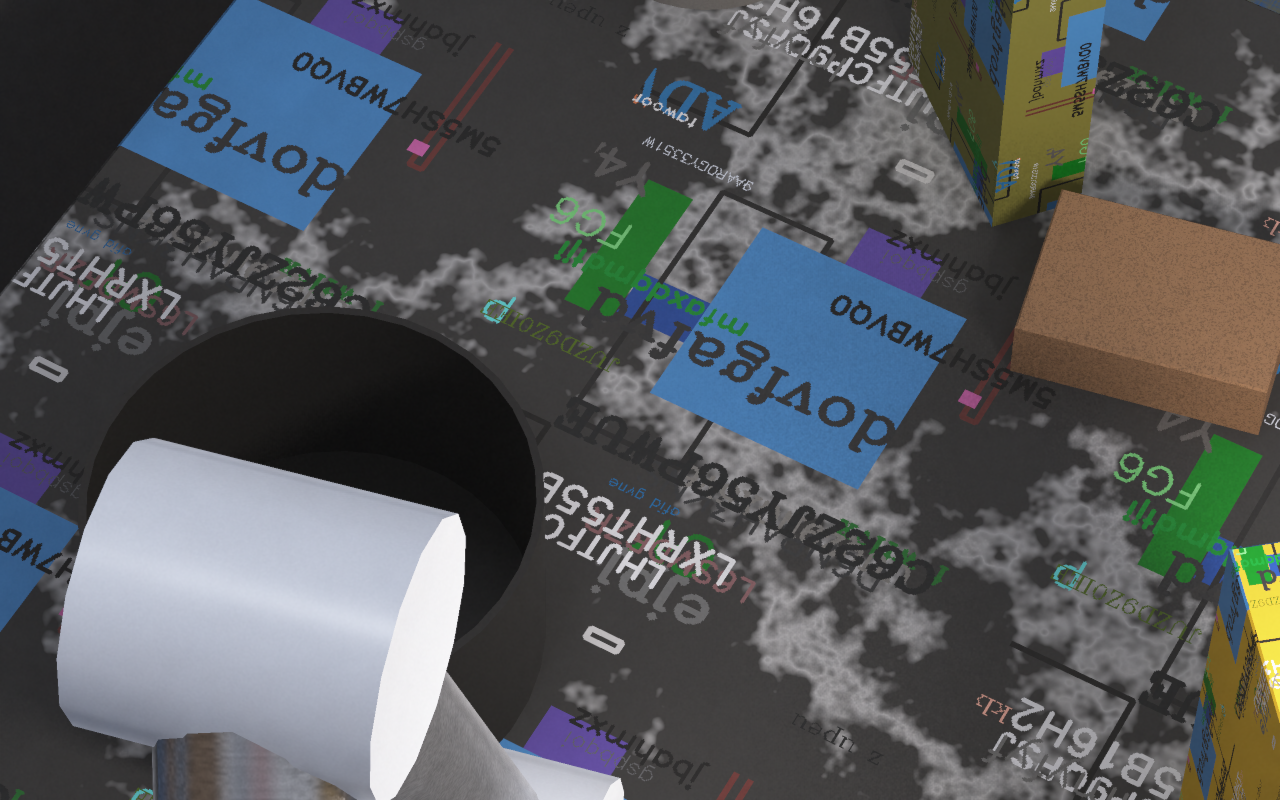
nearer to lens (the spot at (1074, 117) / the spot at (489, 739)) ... spot at (489, 739)
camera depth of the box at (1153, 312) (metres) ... 1.64
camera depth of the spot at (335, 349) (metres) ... 1.58
